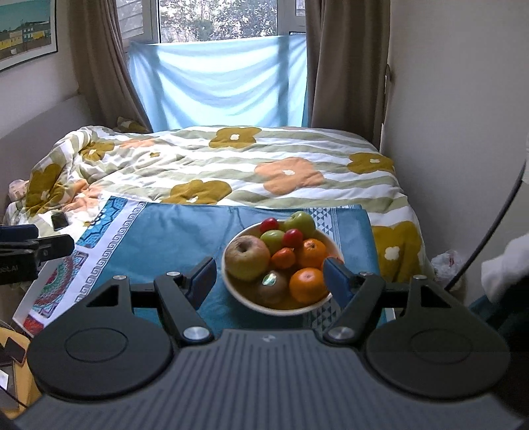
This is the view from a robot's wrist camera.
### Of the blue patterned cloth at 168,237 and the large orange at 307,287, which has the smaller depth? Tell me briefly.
The large orange, it seems.

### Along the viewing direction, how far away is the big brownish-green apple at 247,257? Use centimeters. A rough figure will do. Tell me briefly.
Looks like 36 cm.

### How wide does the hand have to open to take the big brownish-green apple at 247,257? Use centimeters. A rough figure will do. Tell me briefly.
Best guess: 7 cm.

